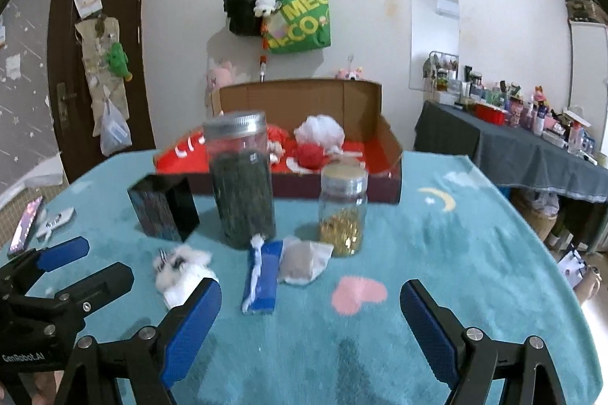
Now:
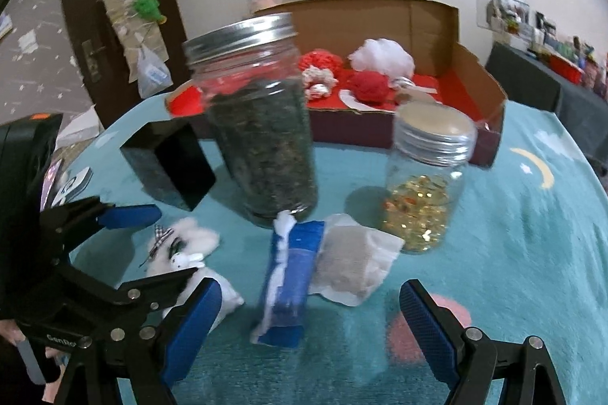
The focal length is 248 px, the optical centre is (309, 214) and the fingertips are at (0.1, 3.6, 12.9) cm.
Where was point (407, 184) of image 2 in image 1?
[333, 216]
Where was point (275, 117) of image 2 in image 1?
[254, 175]
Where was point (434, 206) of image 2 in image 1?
[351, 226]
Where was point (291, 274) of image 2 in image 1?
[265, 269]
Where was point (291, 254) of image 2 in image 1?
[263, 258]
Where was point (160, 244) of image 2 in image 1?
[165, 261]
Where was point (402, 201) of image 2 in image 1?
[329, 222]
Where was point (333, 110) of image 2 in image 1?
[284, 173]
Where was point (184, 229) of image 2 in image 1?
[183, 251]
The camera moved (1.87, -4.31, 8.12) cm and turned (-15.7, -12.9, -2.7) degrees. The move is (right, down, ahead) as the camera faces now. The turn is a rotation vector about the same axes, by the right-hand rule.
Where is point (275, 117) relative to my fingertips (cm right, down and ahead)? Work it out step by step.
Same point in image 1: (254, 175)
Lens distortion: small
With the camera's turn undone = (254, 175) rotated by (15.7, 12.9, 2.7) degrees = (312, 101)
Disparity in x = 312 - 275 = 37 px
Pixels from centre = 312 - 309 = 3 px
Depth = (focal length * move right - pixels from centre * move ahead) / disparity = (248 * 1.87 - 3 * 8.12) / 37 = (463.76 - 24.36) / 37 = 439.4 / 37 = 11.9 cm
Right of the camera ~ -1.7 cm
Down from the camera ~ -5.0 cm
From the fingertips = (right, down, depth) - fingertips = (-1.7, -5.0, 11.9) - (0.1, 3.6, 12.9) = (-1.8, -8.6, -1.0) cm
If I closed now, would that point be between the fingertips? no
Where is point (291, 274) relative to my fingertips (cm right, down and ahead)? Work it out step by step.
Same point in image 1: (265, 269)
Lens distortion: small
With the camera's turn undone = (265, 269) rotated by (15.7, 12.9, 2.7) degrees = (321, 199)
Disparity in y = 199 - 274 = -75 px
Pixels from centre = 199 - 214 = -15 px
Depth = (focal length * move down - pixels from centre * move ahead) / disparity = (248 * (-4.31) - (-15) * 8.12) / (-75) = (-1068.88 - (-121.8)) / (-75) = -947.08 / (-75) = 12.6 cm
Right of the camera = (x - centre x) * depth / focal length = (291 - 309) * 12.6 / 248 = -0.9 cm
Down from the camera = (y - centre y) * depth / focal length = (274 - 214) * 12.6 / 248 = 3.0 cm
From the fingertips = (right, down, depth) - fingertips = (-0.9, 3.0, 12.6) - (0.1, 3.6, 12.9) = (-1.0, -0.6, -0.3) cm
If I closed now, would that point be between the fingertips? yes
